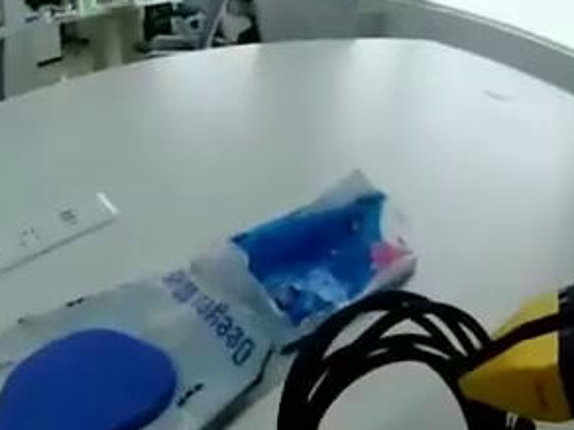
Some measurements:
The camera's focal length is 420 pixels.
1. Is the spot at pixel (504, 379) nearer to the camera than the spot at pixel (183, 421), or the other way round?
the spot at pixel (504, 379)
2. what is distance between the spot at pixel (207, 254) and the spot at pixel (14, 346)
approximately 6 inches
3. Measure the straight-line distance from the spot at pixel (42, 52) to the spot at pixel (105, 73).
approximately 85 inches
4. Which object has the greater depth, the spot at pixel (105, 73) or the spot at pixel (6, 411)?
the spot at pixel (105, 73)
